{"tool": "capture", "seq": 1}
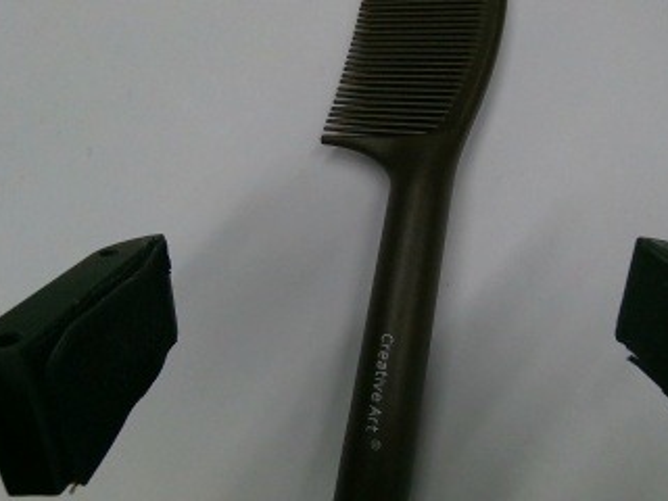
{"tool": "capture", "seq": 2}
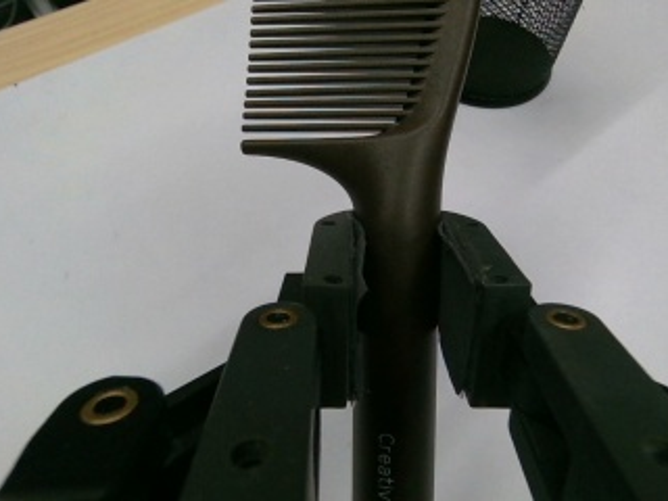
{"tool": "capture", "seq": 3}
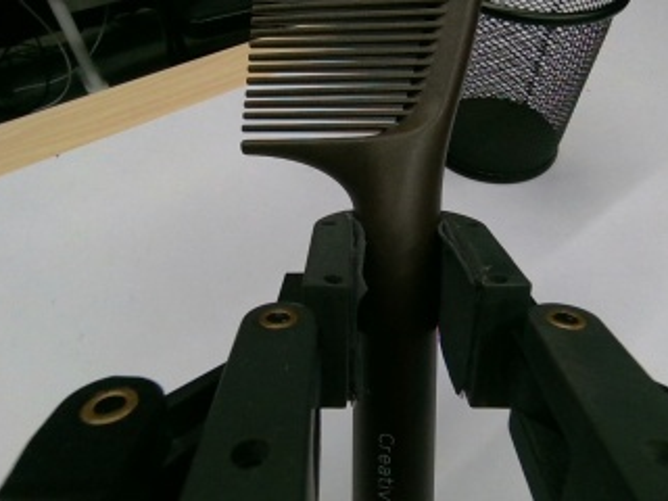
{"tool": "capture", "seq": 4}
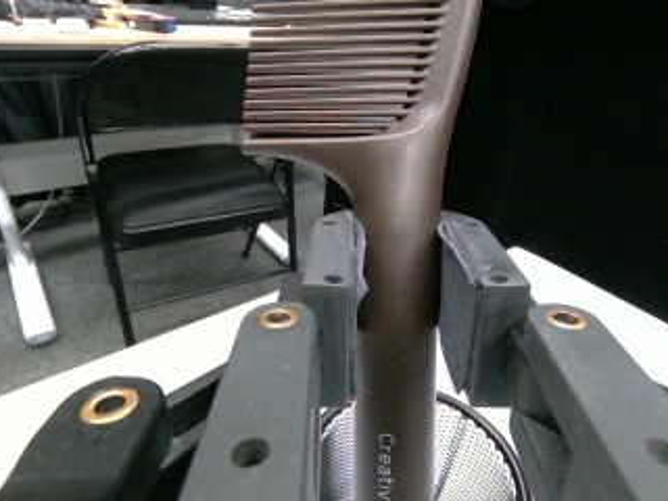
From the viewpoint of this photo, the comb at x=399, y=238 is 99 mm away.
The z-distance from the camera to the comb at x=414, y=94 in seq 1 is 143 mm.
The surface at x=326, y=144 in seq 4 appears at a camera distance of 99 mm.
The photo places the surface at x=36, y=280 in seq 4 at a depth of 1347 mm.
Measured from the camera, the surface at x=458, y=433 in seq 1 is 122 mm away.
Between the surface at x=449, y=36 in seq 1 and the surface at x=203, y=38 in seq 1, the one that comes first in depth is the surface at x=449, y=36 in seq 1.
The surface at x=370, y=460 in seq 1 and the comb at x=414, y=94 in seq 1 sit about 108 mm from each other.
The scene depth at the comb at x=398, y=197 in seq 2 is 96 mm.
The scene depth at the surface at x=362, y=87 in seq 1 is 149 mm.
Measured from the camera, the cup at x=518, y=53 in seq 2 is 241 mm away.
